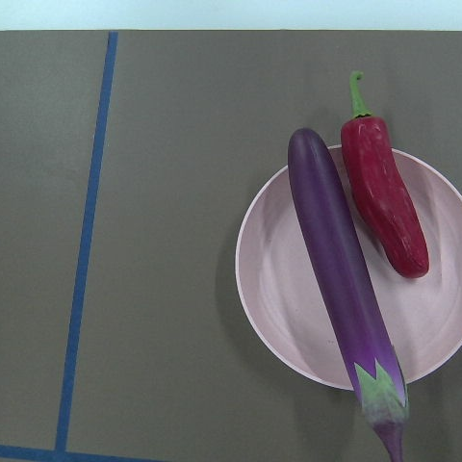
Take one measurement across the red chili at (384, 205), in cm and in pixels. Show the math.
Physical size ≈ 14.1 cm
Edge pixels: (353, 113), (409, 277)
Apparent size = √((409 − 353)² + (277 − 113)²) = 173 px
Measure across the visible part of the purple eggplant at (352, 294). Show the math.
Physical size ≈ 3.8 cm
Edge pixels: (324, 303), (372, 288)
Apparent size = √((372 − 324)² + (303 − 288)²) = 50 px
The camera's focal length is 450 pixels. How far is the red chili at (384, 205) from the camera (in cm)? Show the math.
Distance from the camera = focal length × physical size ÷ apparent size = 450 × 14.1 ÷ 173 = 36.7 cm
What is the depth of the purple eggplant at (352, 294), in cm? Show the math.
Distance from the camera = focal length × physical size ÷ apparent size = 450 × 3.8 ÷ 50 = 34.2 cm
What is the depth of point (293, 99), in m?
0.426
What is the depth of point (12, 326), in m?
0.406
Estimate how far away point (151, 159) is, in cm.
42.6
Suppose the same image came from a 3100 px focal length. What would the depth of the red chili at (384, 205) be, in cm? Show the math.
Distance from the camera = focal length × physical size ÷ apparent size = 3100 × 14.1 ÷ 173 = 252.7 cm
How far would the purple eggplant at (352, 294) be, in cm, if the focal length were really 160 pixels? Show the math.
Distance from the camera = focal length × physical size ÷ apparent size = 160 × 3.8 ÷ 50 = 12.2 cm
